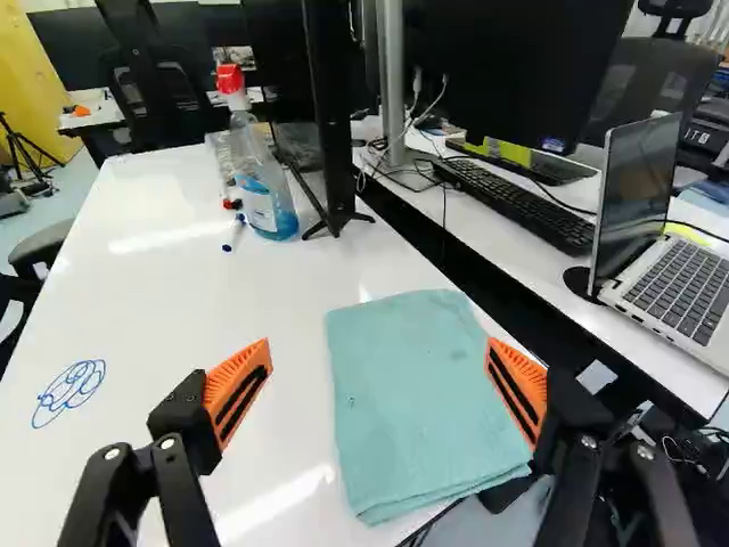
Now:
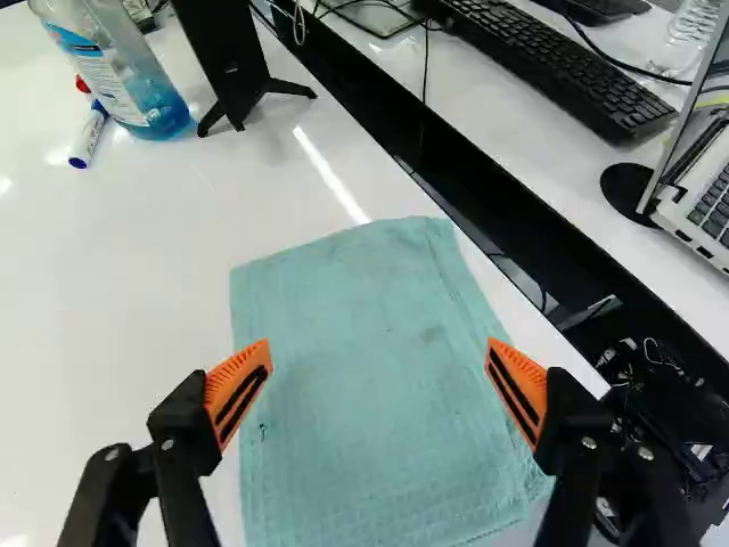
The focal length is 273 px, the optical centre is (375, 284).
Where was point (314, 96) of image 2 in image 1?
[374, 221]
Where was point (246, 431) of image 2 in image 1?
[339, 404]
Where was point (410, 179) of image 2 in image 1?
[438, 270]
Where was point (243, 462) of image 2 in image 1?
[336, 423]
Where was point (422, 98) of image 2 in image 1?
[442, 225]
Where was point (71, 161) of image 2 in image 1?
[223, 246]
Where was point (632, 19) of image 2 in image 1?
[582, 181]
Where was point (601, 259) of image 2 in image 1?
[568, 322]
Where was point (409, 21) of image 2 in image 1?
[432, 183]
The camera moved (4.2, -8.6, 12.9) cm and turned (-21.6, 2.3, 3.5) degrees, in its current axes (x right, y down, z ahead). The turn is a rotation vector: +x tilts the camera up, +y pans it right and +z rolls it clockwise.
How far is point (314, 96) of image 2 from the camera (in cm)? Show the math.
Match in image 1: (374, 221)
Lens distortion: small
Without the rotation = (374, 221) rotated by (21.6, -2.3, -3.5) degrees = (354, 96)
Disparity in x = 354 − 314 = 40 px
Pixels from centre = 354 − 375 = -21 px
Depth = (focal length × move right − pixels from centre × move ahead) ÷ disparity = (273 × 4.2 − (-21) × 12.9) ÷ 40 = (1146.6 − (-270.9)) ÷ 40 = 1417.5 ÷ 40 = 35.4 cm
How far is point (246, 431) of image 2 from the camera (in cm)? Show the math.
Match in image 1: (339, 404)
Lens distortion: small
Without the rotation = (339, 404) rotated by (21.6, -2.3, -3.5) degrees = (335, 297)
Disparity in y = 297 − 431 = -134 px
Pixels from centre = 297 − 284 = 13 px
Depth = (focal length × move down − pixels from centre × move ahead) ÷ disparity = (273 × (-8.6) − 13 × 12.9) ÷ (-134) = (-2347.8 − 167.7) ÷ (-134) = -2515.5 ÷ (-134) = 18.8 cm
